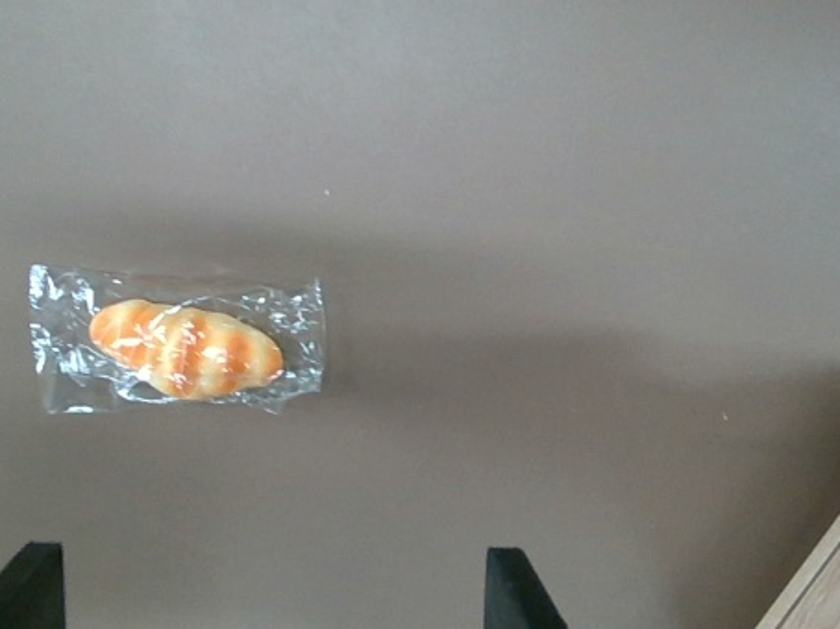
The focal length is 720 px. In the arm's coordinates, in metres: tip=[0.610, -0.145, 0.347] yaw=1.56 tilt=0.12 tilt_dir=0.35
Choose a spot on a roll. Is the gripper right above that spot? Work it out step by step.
Roll: pixel (184, 346)
Going straight down, the gripper lands at: (280, 230)
Gap right in the picture ≈ -0.066 m
Gap up in the picture ≈ -0.072 m
Picture right, in the arm's axes = (cos(yaw), sin(yaw)) = (cos(1.56), sin(1.56)) = (0.011, 1.000)
Picture up, in the arm's axes = (-sin(yaw), cos(yaw)) = (-1.000, 0.011)
Move = gap right × picture right + gap up × picture up = -0.066 × (0.011, 1.000) + (-0.072) × (-1.000, 0.011) = (0.071, -0.067) m
Goal = tip + move = (0.610, -0.145) + (0.071, -0.067) = (0.681, -0.212) m
Distance to move = √(0.071² + (-0.067)²) = 0.098 m
Lined up (within 0.02 m)? 0.098 ≥ 0.02, so no
